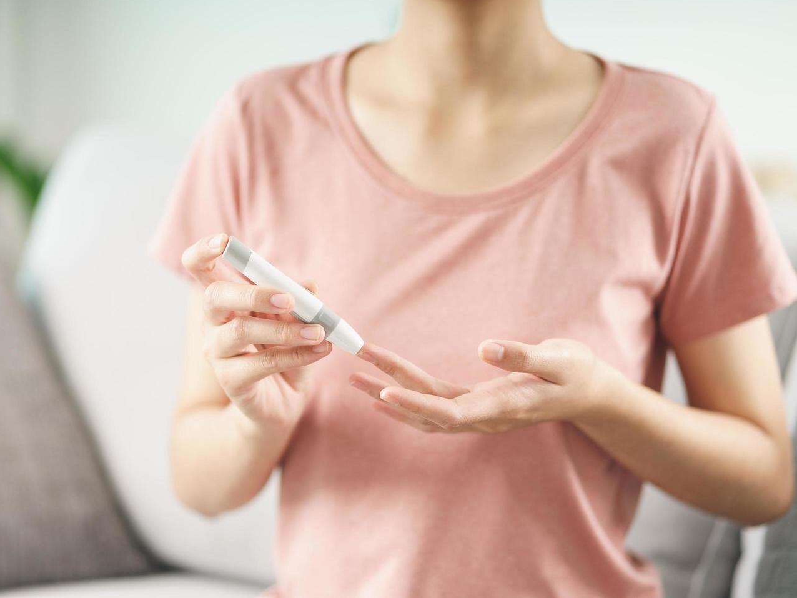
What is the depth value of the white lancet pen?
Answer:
76.9 centimetres.
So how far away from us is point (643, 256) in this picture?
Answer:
87.3 centimetres.
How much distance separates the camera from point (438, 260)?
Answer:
88.1 centimetres.
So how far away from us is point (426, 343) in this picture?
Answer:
87.5 centimetres.
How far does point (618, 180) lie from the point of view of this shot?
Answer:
87.9 centimetres.
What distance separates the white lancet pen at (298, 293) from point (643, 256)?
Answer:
25.2 centimetres.
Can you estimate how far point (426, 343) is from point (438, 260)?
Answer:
5.7 centimetres.
